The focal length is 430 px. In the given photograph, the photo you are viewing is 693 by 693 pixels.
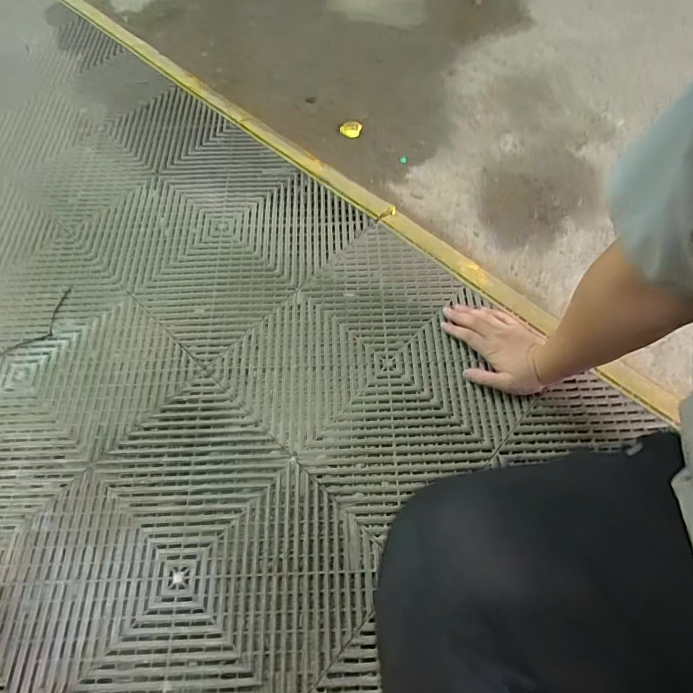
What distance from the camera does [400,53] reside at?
1084 mm

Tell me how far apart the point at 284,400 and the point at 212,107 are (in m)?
0.73

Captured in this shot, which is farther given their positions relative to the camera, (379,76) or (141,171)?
(379,76)

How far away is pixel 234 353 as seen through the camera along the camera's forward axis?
699 millimetres

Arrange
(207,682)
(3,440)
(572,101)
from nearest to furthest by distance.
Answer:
(207,682) < (3,440) < (572,101)

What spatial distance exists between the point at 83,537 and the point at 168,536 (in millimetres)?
112

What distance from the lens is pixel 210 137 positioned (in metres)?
0.93

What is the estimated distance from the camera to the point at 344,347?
0.70 meters

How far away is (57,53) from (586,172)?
1.23 meters

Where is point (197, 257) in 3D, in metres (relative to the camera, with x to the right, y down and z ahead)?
(-0.269, -0.160, 0.779)

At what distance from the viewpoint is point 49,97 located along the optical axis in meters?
0.95

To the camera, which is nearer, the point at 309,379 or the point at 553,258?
the point at 309,379

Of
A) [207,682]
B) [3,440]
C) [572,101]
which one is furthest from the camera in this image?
[572,101]

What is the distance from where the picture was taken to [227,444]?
2.071 feet

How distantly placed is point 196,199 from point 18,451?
0.52 m

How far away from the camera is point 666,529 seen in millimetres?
367

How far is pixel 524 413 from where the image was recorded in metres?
0.65

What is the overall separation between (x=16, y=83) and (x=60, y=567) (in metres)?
1.18

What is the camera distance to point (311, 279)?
76.3 cm

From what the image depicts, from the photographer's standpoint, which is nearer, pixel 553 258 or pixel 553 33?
pixel 553 258

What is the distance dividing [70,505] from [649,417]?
82.9 centimetres

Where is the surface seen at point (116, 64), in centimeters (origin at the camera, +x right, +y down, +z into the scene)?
(-53.7, -65.8, 100.3)

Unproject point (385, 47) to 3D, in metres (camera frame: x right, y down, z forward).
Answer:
(0.097, -0.749, 1.078)
